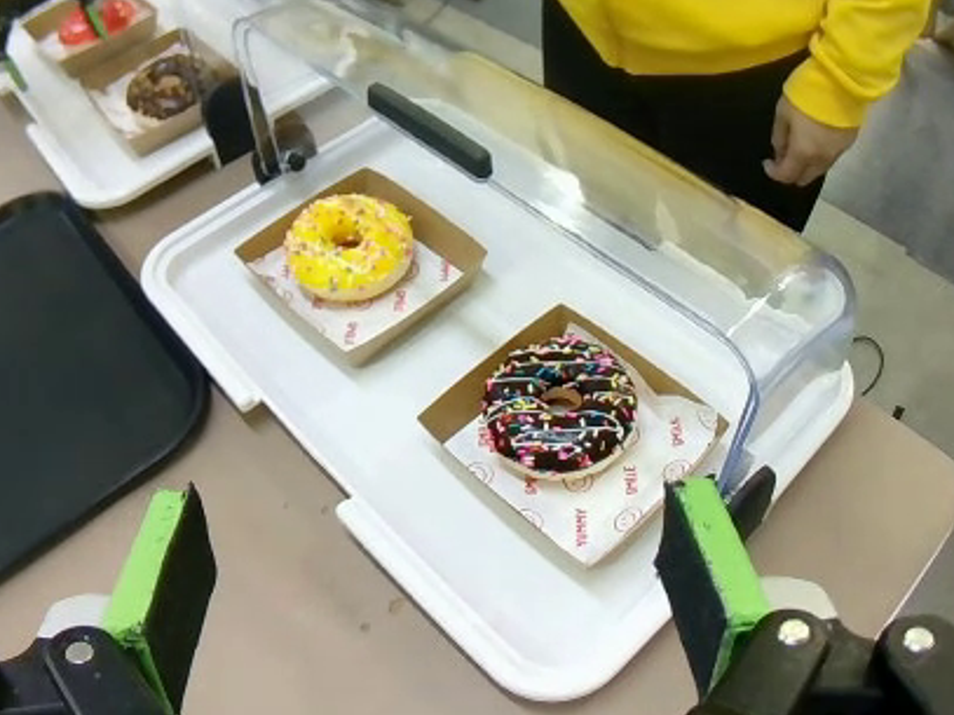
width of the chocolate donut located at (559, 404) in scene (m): 0.091
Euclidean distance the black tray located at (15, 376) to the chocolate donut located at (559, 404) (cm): 41.1
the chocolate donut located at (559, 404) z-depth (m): 0.492
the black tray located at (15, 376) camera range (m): 0.573
